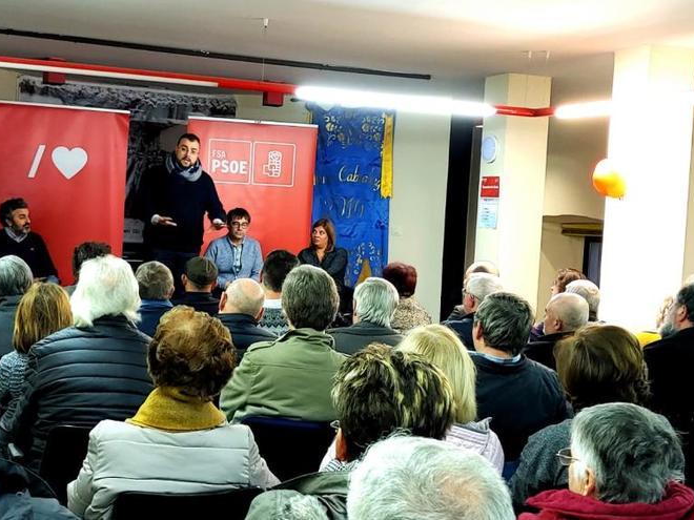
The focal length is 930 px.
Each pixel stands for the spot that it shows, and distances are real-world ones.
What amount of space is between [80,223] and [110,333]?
17.3 ft

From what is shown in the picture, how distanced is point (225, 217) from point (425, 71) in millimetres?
2499

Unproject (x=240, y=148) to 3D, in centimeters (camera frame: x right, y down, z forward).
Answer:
(-100, -105, 876)

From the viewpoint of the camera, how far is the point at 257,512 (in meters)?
1.36

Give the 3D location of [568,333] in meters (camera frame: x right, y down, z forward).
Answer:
(1.01, 0.34, 4.29)

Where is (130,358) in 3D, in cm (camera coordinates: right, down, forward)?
(-76, 35, 328)

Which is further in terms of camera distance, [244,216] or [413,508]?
[244,216]

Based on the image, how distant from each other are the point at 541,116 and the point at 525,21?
1.89 m

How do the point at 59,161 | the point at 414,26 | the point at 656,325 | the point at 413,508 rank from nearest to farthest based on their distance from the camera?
the point at 413,508
the point at 656,325
the point at 414,26
the point at 59,161

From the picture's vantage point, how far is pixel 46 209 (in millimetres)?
8235

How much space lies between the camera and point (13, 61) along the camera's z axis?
6819 mm

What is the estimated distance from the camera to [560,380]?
3048 millimetres

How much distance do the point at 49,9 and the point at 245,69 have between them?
110 inches

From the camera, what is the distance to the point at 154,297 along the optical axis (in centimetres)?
467

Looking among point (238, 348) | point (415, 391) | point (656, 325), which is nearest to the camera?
point (415, 391)

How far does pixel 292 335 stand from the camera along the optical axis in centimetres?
345

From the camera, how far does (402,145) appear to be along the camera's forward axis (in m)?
10.00

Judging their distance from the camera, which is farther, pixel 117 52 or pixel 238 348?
pixel 117 52

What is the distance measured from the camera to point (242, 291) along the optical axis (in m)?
4.19

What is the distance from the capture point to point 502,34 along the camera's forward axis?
7.12 meters

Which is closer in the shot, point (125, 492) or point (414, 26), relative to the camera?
point (125, 492)

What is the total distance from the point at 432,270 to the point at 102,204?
368 cm

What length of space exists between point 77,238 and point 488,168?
13.0 feet
